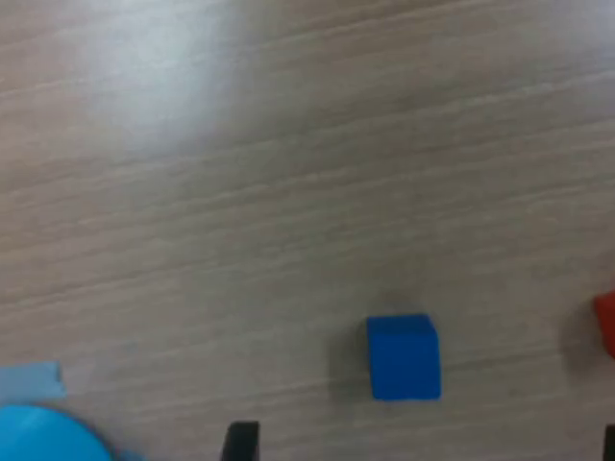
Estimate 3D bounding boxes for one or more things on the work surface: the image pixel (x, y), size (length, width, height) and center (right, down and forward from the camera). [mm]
- blue cube: [405, 364], [26, 25, 29], [36, 48, 230] mm

